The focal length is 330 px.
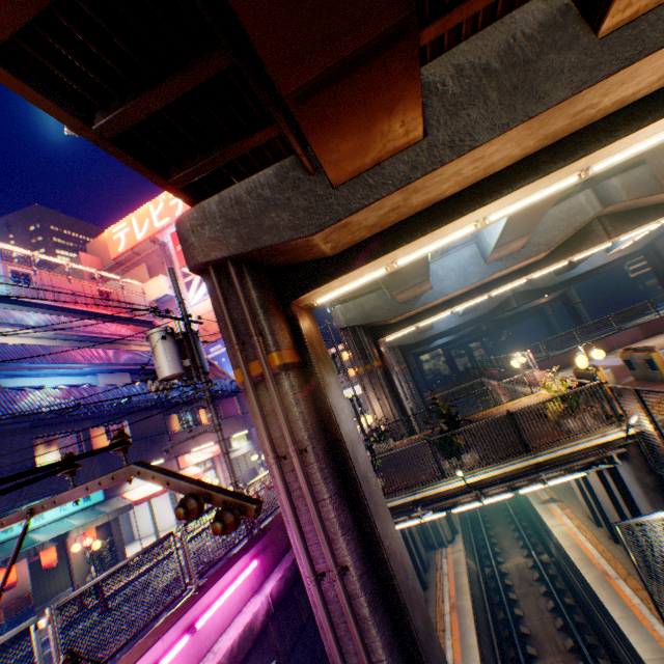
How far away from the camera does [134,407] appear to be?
704 inches

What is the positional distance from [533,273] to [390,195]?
17057mm

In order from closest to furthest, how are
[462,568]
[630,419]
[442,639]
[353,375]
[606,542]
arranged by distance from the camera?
1. [630,419]
2. [442,639]
3. [606,542]
4. [462,568]
5. [353,375]

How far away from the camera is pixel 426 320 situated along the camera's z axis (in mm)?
21844

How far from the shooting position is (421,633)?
7.48m

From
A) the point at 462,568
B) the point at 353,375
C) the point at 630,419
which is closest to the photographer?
the point at 630,419

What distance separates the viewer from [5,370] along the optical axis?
1512 cm

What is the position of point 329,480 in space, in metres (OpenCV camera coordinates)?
(-0.06, 3.34, 7.45)

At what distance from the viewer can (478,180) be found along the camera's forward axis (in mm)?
7711

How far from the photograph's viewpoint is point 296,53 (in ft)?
14.4

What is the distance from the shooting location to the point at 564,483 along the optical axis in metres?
20.4

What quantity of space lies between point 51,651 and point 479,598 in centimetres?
1627

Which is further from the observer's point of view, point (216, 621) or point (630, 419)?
point (630, 419)

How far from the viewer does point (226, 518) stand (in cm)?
187

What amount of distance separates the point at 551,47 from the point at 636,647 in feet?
51.1

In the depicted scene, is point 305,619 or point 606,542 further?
point 606,542

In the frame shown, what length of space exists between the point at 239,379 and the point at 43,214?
7771 centimetres

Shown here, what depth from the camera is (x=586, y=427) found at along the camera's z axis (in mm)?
9180

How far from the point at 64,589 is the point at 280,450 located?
17.3 meters

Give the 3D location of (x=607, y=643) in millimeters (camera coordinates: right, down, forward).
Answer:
(9548, 10807, 11508)

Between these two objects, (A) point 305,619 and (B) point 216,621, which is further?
(A) point 305,619

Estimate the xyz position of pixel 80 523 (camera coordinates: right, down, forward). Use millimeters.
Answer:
(-10444, 7946, 13781)

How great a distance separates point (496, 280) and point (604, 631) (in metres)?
16.2
